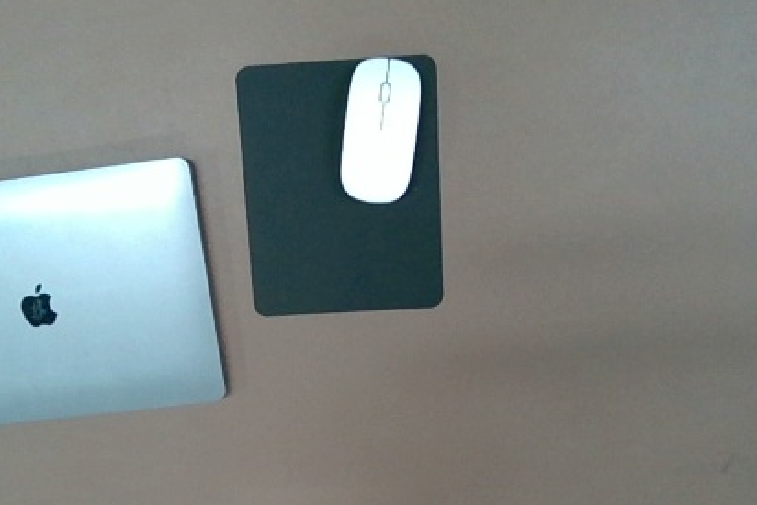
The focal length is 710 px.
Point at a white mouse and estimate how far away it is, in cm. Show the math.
Pixel: (383, 105)
Opposite edges: (372, 203), (389, 59)
Apparent span = √((389 - 372)² + (203 - 59)²) = 145 px
True span ≈ 11.3 cm
Depth = focal length · true span / apparent span = 710 · 11.3 / 145 = 55.3 cm
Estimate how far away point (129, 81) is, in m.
0.584
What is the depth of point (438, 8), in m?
0.570
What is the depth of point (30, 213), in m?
0.602
